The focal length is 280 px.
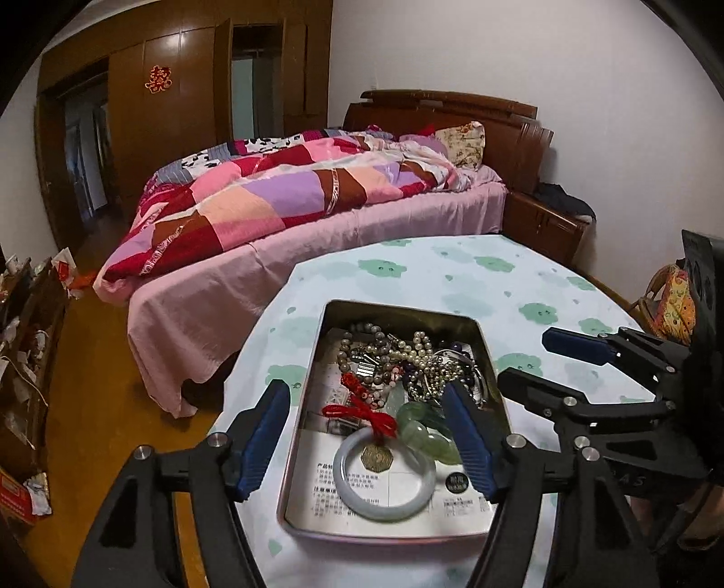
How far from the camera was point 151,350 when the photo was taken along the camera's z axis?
60.0cm

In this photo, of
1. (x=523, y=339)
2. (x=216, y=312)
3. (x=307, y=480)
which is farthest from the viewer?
(x=216, y=312)

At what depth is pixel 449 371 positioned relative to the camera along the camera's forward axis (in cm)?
21.8

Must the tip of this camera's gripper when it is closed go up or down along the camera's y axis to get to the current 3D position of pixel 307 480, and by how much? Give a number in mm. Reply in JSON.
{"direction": "down", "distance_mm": 82}

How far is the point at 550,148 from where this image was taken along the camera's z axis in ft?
4.333

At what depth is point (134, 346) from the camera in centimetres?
56.1

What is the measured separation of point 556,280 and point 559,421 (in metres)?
0.392

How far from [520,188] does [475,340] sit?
5.516ft

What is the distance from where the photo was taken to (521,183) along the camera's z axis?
4.659 ft

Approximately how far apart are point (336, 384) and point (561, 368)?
0.257m

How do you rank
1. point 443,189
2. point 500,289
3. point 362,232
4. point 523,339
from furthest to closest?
point 443,189, point 362,232, point 500,289, point 523,339

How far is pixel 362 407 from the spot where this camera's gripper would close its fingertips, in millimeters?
69

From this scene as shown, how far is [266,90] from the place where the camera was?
8.127 feet

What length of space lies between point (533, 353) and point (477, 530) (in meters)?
0.213

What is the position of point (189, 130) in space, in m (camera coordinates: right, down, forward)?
(-1.844, -1.914, 2.025)

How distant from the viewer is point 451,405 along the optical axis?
104 mm

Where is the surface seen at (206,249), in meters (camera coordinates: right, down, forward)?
(-0.437, -0.171, 0.665)

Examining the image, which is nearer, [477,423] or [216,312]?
[477,423]

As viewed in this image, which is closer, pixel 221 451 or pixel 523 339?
pixel 221 451

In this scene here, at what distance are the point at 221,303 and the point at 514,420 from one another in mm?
739

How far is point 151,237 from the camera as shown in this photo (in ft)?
2.007

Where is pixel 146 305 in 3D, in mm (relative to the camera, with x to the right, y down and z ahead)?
(-571, -18, 563)

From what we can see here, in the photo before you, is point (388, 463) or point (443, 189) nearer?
point (388, 463)

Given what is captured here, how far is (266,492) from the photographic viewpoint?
0.517 feet

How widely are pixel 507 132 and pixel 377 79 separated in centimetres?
165.3

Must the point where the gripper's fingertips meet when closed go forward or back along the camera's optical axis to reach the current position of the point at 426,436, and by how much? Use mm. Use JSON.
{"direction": "forward", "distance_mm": 36}

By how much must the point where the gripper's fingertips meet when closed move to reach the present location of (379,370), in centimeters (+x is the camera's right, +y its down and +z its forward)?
(1.3, 1.8, 11.6)
